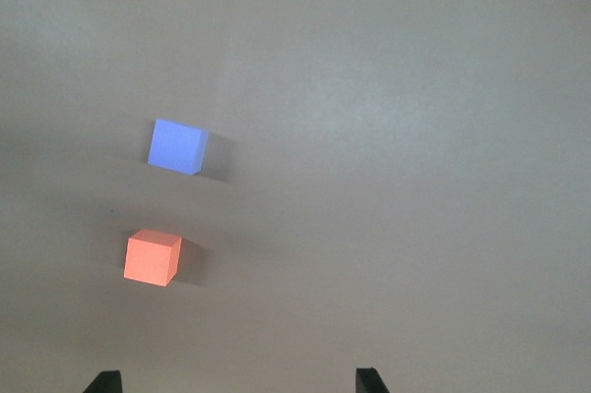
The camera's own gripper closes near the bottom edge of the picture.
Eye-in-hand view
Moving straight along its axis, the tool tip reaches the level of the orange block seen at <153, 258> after 39 centimeters.
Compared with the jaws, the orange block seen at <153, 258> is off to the left.
